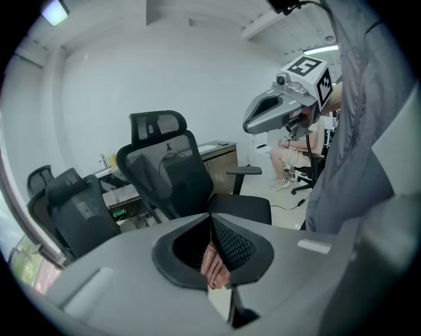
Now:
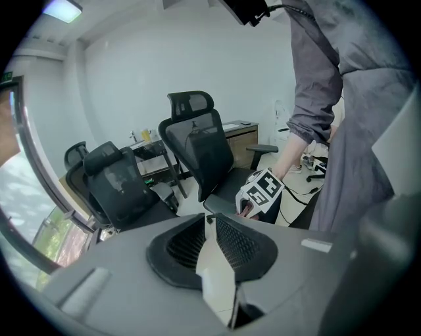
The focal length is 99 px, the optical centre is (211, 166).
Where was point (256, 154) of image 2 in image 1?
[237, 178]
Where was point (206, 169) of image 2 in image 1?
[181, 202]
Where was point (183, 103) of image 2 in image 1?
[151, 124]
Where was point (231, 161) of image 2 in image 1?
[211, 187]
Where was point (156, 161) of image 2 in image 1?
[128, 188]
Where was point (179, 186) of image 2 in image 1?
[154, 216]
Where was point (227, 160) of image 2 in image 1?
[206, 186]
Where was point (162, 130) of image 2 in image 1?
[121, 158]
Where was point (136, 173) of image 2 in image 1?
[102, 205]
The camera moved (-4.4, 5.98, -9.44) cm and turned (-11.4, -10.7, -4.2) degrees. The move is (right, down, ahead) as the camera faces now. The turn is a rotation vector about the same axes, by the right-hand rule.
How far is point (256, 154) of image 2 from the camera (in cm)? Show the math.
In image 1: (237, 178)
Lens distortion: small
With the camera's turn undone = (237, 178) rotated by (11.4, 10.7, 4.2) degrees = (258, 161)
Parallax in y = 161 − 154 = 7 px, too small to triangulate
Depth by eye ≈ 76.1 cm
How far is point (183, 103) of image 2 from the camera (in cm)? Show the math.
In image 1: (151, 124)
Lens distortion: too large to triangulate
Depth by eye ≈ 51.2 cm
